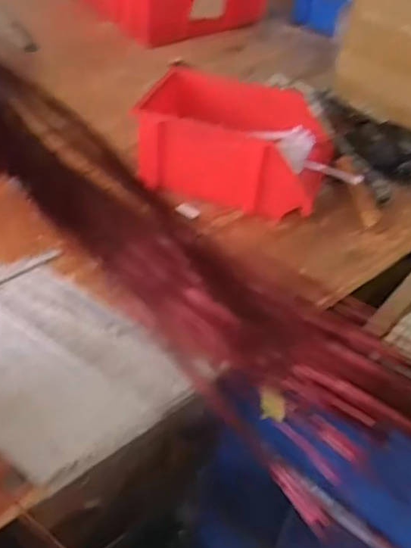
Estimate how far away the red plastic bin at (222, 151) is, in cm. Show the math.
Edges: (134, 108), (331, 160)
Actual size ≈ 27.6 cm
Size in pixels = √((331 - 134)² + (160 - 108)²) = 204 px
Focal length ≈ 610 px
Distance = focal length × actual size / size in pixels = 610 × 27.6 / 204 = 82.5 cm
